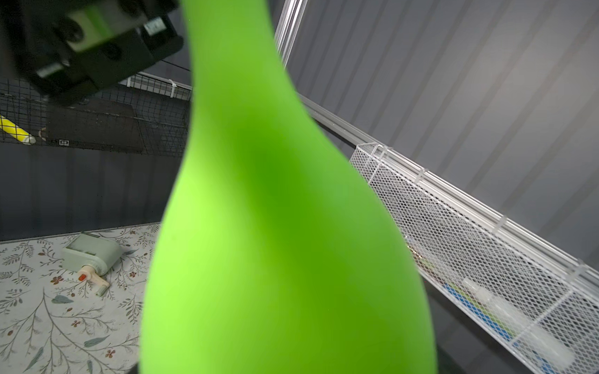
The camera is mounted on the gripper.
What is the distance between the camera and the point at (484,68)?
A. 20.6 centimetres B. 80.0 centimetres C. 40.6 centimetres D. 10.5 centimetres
C
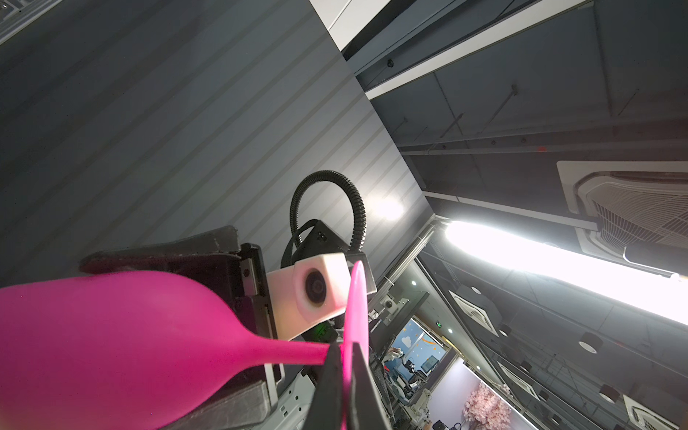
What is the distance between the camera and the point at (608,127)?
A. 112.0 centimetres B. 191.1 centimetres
B
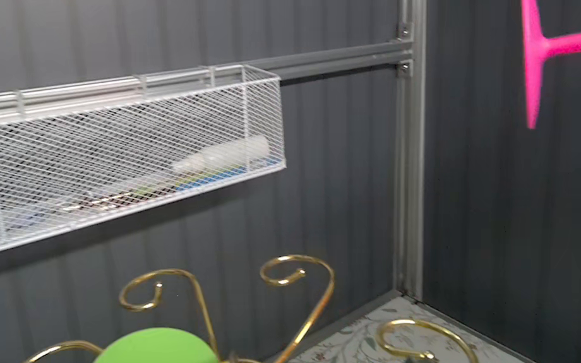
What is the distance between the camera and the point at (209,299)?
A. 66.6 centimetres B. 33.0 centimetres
A
